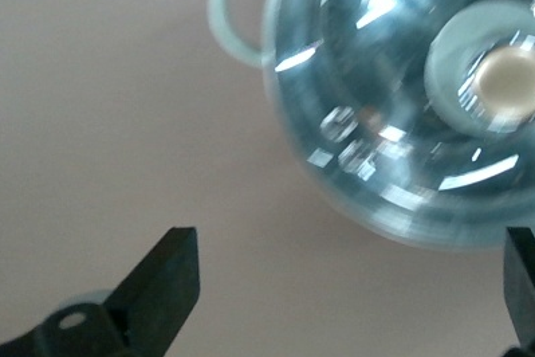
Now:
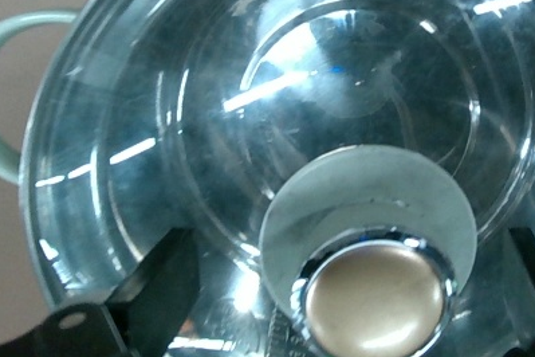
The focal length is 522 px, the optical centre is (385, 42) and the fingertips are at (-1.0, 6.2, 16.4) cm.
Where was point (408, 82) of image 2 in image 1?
out of view
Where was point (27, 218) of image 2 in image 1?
[273, 91]
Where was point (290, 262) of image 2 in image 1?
[454, 71]
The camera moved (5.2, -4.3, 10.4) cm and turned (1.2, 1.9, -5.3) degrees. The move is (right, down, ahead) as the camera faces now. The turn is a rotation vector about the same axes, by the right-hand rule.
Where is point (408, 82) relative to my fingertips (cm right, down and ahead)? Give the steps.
In image 1: out of view, so can't triangulate
Depth: about 27.2 cm
Right of the camera = (x - centre x) * depth / focal length = (408 - 385) * 27.2 / 522 = 1.2 cm
Down from the camera = (y - centre y) * depth / focal length = (82 - 42) * 27.2 / 522 = 2.1 cm
Offset = (right, down, depth) - fingertips = (1.2, 2.1, 27.2) - (-1.0, 6.2, 16.4) = (2.2, -4.1, 10.8) cm
Is that point where the fingertips would close? no
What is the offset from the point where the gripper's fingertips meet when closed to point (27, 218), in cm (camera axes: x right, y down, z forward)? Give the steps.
In image 1: (273, 91)
Lens distortion: small
With the camera's turn undone = (273, 91) rotated by (-1.2, -1.9, 5.3) degrees = (250, 91)
Disparity in x = 250 - 27 = 223 px
Pixels from centre = 250 - 385 = -135 px
Depth = (focal length * move right - pixels from centre * move ahead) / disparity = (522 * 5.2 - (-135) * 10.4) / 223 = (2714.4 - (-1404)) / 223 = 4118.4 / 223 = 18.5 cm
Right of the camera: about -12.9 cm
Down from the camera: about 6.3 cm
Offset = (right, down, depth) - fingertips = (-12.9, 6.3, 18.5) - (-1.0, 6.2, 16.4) = (-11.9, 0.1, 2.1) cm
Is that point where the fingertips would close? no
